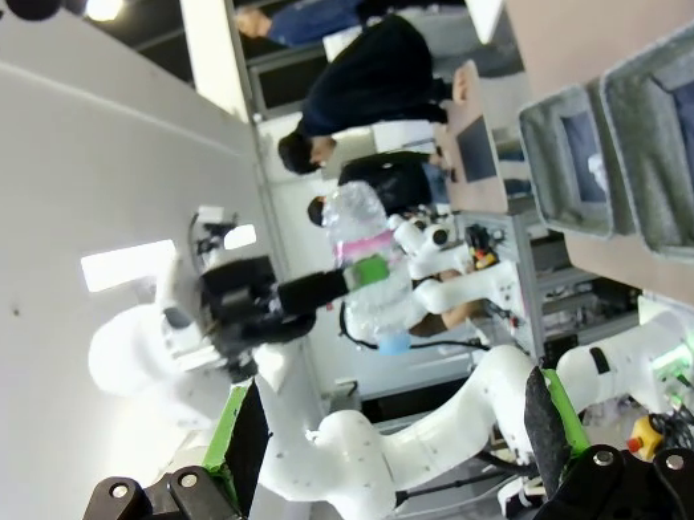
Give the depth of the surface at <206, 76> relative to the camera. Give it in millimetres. 5286 mm
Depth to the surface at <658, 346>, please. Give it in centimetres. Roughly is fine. 75 cm
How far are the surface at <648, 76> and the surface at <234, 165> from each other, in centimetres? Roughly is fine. 461 cm
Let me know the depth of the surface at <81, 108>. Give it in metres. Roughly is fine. 2.31 m
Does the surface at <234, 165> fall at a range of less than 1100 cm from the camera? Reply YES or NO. YES
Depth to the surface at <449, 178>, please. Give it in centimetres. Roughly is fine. 265 cm
